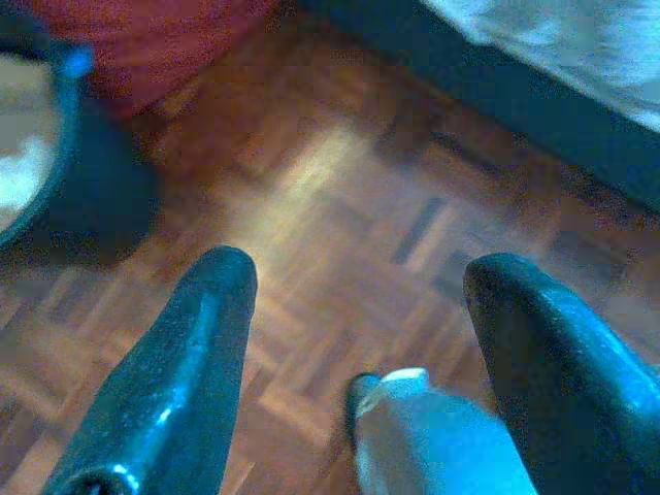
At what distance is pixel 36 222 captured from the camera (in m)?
0.36

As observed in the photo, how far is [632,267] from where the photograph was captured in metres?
0.62

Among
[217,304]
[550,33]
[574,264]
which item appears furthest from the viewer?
[574,264]

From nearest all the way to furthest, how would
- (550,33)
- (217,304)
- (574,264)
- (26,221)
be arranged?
(217,304) < (26,221) < (550,33) < (574,264)

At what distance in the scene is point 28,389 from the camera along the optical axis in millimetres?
664

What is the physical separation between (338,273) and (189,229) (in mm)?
252

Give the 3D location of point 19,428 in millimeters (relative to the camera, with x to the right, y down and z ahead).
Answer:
(-494, 287, 658)

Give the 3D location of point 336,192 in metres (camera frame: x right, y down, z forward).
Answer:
(0.009, -0.088, 0.666)

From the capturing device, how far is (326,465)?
0.62m

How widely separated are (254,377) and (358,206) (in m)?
0.31

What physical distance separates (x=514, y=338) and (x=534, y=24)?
1.606 ft

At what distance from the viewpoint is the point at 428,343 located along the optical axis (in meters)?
0.63

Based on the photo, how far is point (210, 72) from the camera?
2.291ft

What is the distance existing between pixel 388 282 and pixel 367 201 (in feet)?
0.43

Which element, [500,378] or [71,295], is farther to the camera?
[71,295]

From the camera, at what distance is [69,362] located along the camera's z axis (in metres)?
0.66

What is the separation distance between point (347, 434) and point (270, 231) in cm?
33.0

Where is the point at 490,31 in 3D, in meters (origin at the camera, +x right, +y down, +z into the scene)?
(0.185, -0.250, 0.476)

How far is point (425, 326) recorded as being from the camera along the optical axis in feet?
2.08

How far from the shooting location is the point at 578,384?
0.06m

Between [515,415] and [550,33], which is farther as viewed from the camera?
[550,33]

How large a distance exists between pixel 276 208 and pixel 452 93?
1.097 ft
